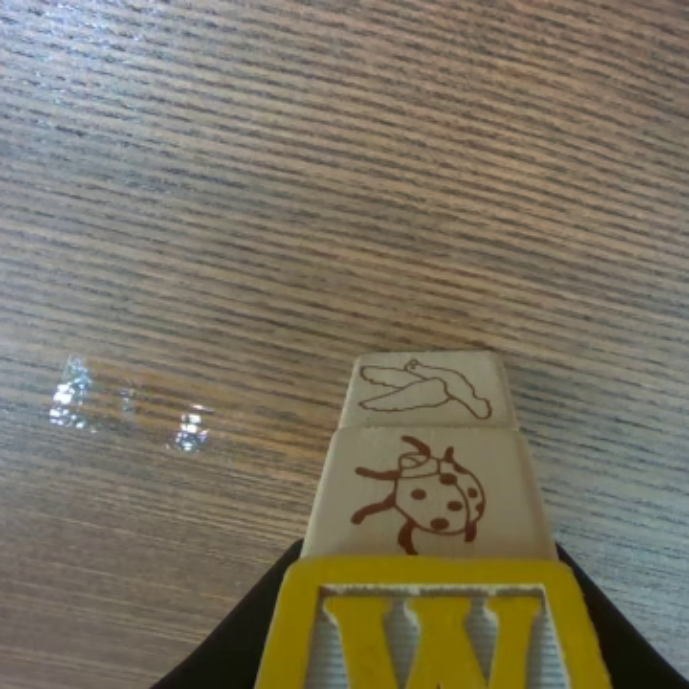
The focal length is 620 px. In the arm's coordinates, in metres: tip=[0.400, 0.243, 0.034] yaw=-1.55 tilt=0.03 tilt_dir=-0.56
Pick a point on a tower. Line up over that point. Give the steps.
Tower: at (425, 500)
Spot straight below the gripper: (425, 426)
Gap right in the picture ≈ -0.001 m
Gap up in the picture ≈ 0.021 m, after correcting for the viewing angle (in raw pixels, the point is below the landing spot)
Picture right, in the arm's axes = (cos(yaw), sin(yaw)) = (cos(-1.55), sin(-1.55)) = (0.021, -1.000)
Picture up, in the arm's axes = (-sin(yaw), cos(yaw)) = (1.000, 0.021)
Move = gap right × picture right + gap up × picture up = -0.001 × (0.021, -1.000) + 0.021 × (1.000, 0.021) = (0.021, 0.001) m
Goal = tip + move = (0.400, 0.243) + (0.021, 0.001) = (0.421, 0.244) m
Length of the move = √(0.021² + 0.001²) = 0.021 m
Already lined up (within 0.02 m)? 0.021 ≥ 0.02, so no
